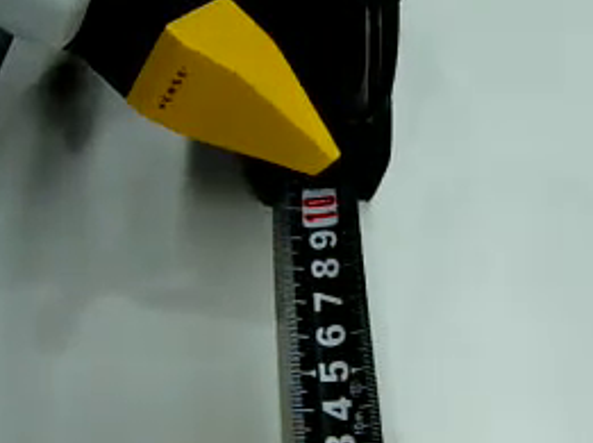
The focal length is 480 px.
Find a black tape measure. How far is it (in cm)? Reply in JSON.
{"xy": [328, 357], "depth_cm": 11.8}
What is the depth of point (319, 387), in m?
0.12
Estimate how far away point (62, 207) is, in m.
0.16
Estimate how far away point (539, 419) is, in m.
0.14
